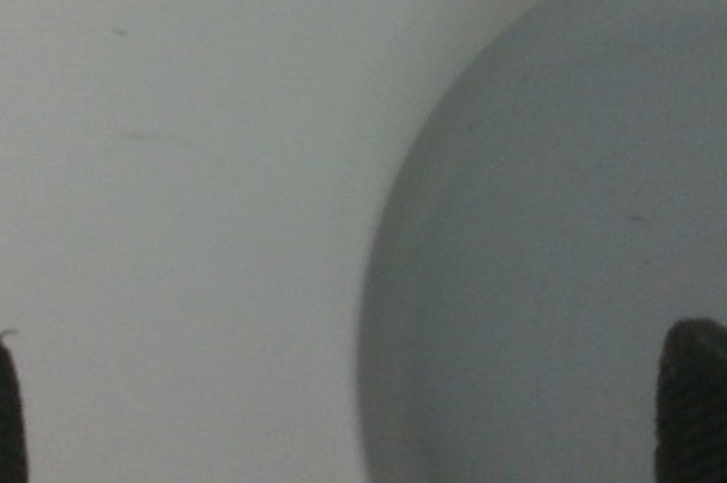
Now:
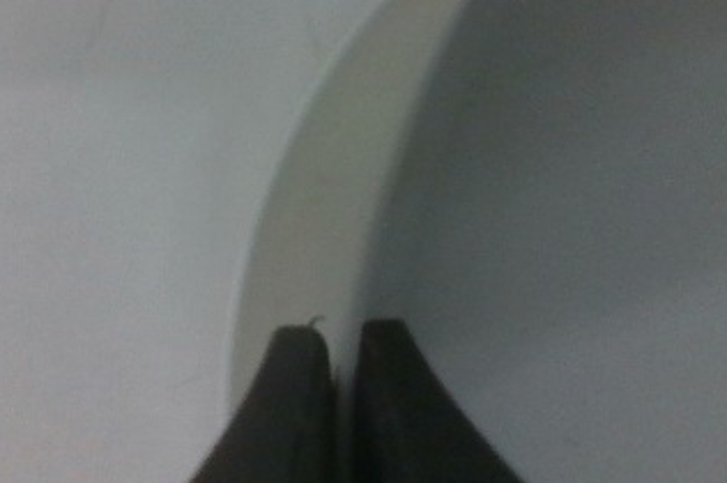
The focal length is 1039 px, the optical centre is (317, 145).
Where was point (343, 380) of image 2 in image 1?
on the gripper
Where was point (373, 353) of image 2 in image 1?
on the gripper
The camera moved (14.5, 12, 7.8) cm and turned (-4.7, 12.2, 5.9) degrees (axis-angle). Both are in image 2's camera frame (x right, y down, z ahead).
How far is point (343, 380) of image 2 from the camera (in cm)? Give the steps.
Match in image 1: it moves with the camera, so can't triangulate
Depth by eye ≈ 12.3 cm
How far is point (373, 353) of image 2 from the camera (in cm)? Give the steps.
Match in image 1: it moves with the camera, so can't triangulate
Depth by eye ≈ 10.7 cm
